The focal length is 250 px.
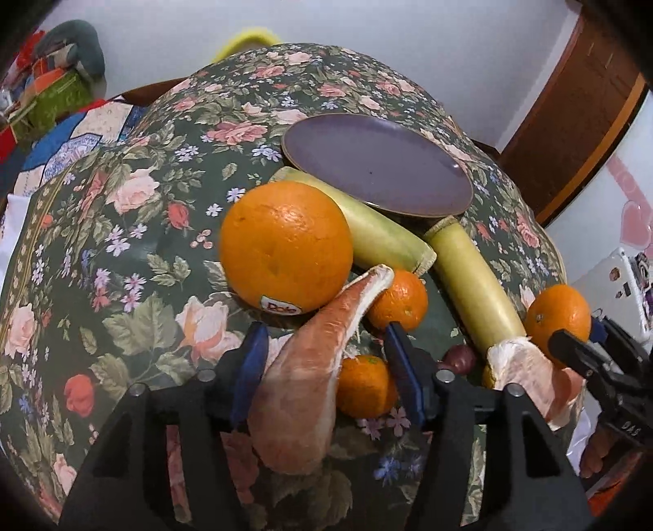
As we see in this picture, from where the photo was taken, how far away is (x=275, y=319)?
132 millimetres

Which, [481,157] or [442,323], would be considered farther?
[481,157]

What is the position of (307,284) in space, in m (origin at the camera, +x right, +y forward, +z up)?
(-0.009, 0.108, -0.009)

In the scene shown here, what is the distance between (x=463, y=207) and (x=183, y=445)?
9.09 inches

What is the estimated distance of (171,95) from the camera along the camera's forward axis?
0.353 m

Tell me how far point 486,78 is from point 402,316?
204.4 centimetres

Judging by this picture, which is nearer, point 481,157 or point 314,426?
point 314,426

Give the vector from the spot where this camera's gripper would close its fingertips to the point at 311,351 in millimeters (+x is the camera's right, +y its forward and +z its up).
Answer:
(-6, -34, -1)

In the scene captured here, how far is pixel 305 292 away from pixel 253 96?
311 mm

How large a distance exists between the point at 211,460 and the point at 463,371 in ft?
0.434

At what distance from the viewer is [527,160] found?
1.449m

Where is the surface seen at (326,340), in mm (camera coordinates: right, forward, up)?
(0, 99, -31)

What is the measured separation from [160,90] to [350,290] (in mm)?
872

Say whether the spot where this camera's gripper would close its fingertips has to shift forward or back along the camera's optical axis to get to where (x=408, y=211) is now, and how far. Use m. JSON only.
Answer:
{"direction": "forward", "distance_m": 0.041}

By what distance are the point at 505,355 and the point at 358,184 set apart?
0.554 feet

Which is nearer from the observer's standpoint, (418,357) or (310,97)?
(418,357)

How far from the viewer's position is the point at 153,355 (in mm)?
93

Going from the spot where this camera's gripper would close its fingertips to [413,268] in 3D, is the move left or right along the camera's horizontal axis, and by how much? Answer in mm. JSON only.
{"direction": "right", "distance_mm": 52}

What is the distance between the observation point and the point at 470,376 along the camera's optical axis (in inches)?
5.10

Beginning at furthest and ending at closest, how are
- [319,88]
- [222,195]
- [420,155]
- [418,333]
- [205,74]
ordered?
1. [205,74]
2. [319,88]
3. [420,155]
4. [222,195]
5. [418,333]

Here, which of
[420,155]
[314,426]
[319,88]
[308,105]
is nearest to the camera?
[314,426]

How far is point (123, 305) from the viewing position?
97mm

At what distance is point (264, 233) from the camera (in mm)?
100

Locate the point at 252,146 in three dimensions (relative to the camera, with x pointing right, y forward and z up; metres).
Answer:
(-0.070, 0.208, 0.108)

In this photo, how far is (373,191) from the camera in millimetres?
202

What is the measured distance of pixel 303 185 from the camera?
0.371ft

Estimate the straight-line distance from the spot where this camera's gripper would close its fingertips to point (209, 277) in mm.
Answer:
72
